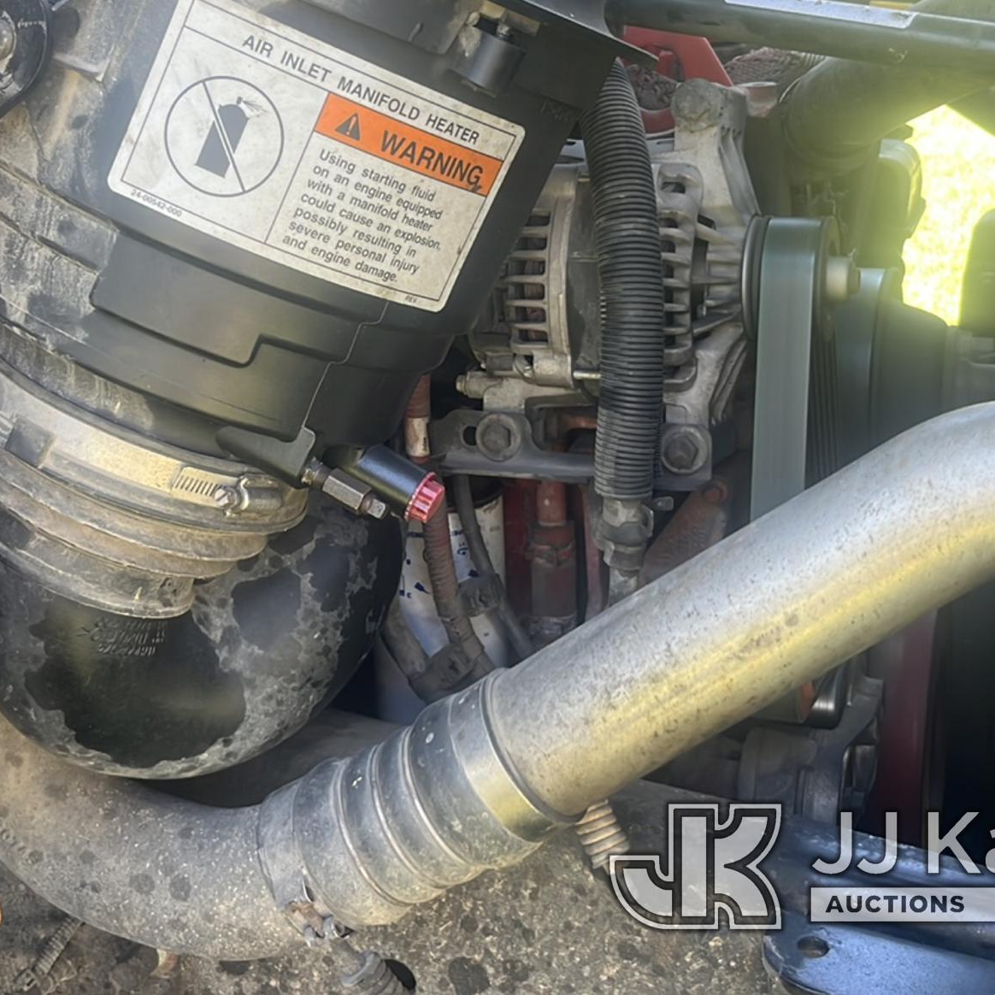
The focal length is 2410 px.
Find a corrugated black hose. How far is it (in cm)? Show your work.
Location: (626, 314)
Opposite edges: (619, 61), (629, 568)
Size in the image = √((629 - 619)² + (568 - 61)²) = 507 px
True size ≈ 28.1 cm
Distance from the camera = focal length × true size / size in the image = 2410 × 28.1 / 507 = 133.6 cm
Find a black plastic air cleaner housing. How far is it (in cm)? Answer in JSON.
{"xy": [268, 101], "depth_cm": 113.3}
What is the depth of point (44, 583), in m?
1.278
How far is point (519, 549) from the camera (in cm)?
154.5
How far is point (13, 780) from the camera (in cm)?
140.3
